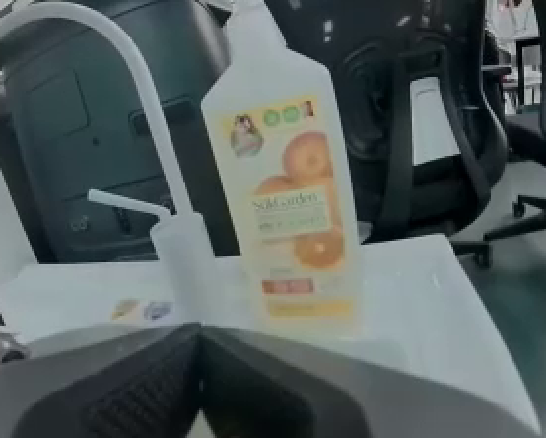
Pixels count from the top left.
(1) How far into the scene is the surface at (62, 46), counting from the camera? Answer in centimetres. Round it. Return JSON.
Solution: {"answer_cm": 42}
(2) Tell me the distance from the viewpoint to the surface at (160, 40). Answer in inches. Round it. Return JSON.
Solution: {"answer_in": 17}
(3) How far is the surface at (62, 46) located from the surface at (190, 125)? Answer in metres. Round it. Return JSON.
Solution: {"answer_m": 0.31}
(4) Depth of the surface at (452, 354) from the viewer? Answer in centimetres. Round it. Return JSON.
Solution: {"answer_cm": 20}
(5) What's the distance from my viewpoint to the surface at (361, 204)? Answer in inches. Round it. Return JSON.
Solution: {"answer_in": 25}
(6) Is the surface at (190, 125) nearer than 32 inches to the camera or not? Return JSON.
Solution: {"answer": true}
